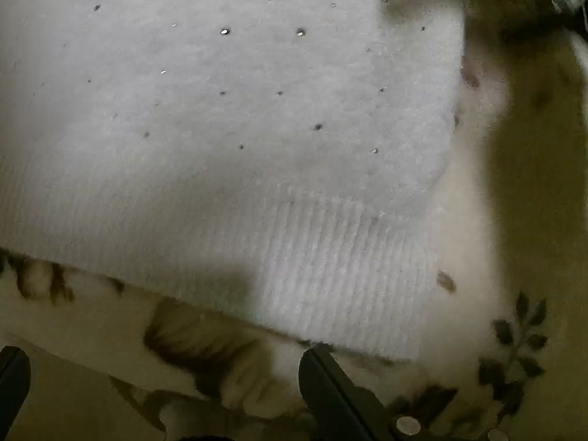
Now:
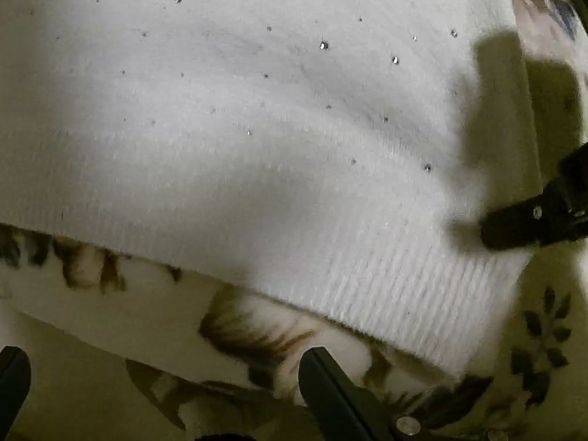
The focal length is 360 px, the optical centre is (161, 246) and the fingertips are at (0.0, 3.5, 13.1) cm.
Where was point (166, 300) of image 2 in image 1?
[111, 312]
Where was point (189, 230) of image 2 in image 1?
[129, 245]
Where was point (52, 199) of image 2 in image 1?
[5, 214]
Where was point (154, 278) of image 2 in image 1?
[98, 290]
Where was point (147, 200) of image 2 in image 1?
[89, 215]
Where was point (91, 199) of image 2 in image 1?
[39, 215]
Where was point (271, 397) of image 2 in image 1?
[222, 406]
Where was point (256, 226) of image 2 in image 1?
[192, 239]
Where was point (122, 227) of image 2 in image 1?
[68, 242]
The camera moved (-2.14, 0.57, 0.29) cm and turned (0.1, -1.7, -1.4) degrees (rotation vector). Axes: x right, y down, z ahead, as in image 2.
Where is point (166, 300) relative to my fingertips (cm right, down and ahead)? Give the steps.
In image 1: (111, 312)
Lens distortion: small
Corrected for the turn = (111, 312) rotated by (-0.1, 1.7, 1.4) degrees = (120, 311)
Shift in x = 120 - 166 = -46 px
Pixels from centre = 120 - 161 = -41 px
Depth = (focal length * move right - pixels from centre * move ahead) / shift = (360 * (-2.14) - (-41) * 0.29) / (-46) = (-770.4 - (-11.89)) / (-46) = -758.51 / (-46) = 16.5 cm
Right of the camera = (x - centre x) * depth / focal length = (166 - 161) * 16.5 / 360 = 0.2 cm
Down from the camera = (y - centre y) * depth / focal length = (300 - 246) * 16.5 / 360 = 2.5 cm
From the fingertips = (right, down, depth) - fingertips = (0.2, 2.5, 16.5) - (0.0, 3.5, 13.1) = (0.2, -1.0, 3.4) cm
Is that point where the fingertips would close? no
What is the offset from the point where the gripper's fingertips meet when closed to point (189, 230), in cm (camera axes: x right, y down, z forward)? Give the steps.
In image 1: (129, 245)
Lens distortion: small
Corrected for the turn = (129, 245) rotated by (-0.1, 1.7, 1.4) degrees = (140, 245)
Shift in x = 140 - 189 = -49 px
Pixels from centre = 140 - 161 = -21 px
Depth = (focal length * move right - pixels from centre * move ahead) / shift = (360 * (-2.14) - (-21) * 0.29) / (-49) = (-770.4 - (-6.09)) / (-49) = -764.31 / (-49) = 15.6 cm
Right of the camera = (x - centre x) * depth / focal length = (189 - 161) * 15.6 / 360 = 1.2 cm
Down from the camera = (y - centre y) * depth / focal length = (230 - 246) * 15.6 / 360 = -0.7 cm
From the fingertips = (right, down, depth) - fingertips = (1.2, -0.7, 15.6) - (0.0, 3.5, 13.1) = (1.2, -4.2, 2.5) cm
Is that point where the fingertips would close? no
